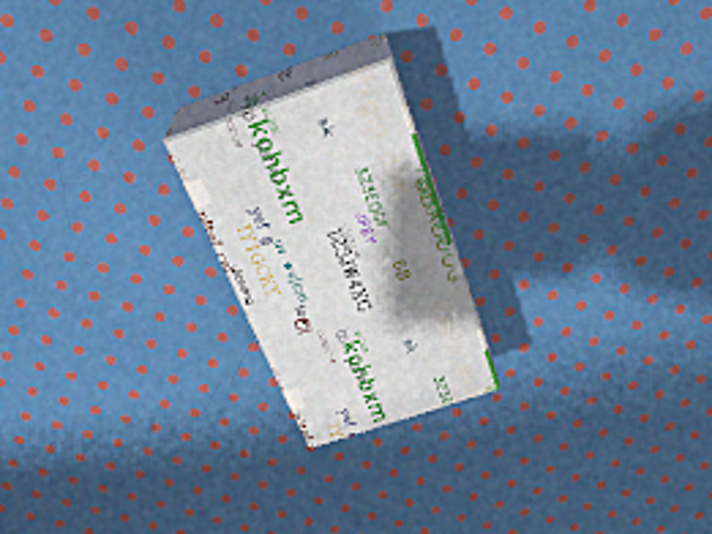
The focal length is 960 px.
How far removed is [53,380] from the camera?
0.275 m

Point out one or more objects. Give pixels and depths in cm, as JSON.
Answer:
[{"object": "box", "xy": [336, 241], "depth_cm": 22.9}]

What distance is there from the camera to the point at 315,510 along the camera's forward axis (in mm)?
297

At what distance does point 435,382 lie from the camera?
246mm

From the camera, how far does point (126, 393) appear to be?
0.909 ft

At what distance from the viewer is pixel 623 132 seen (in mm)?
247

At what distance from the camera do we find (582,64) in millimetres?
240

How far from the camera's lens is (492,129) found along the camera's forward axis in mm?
247
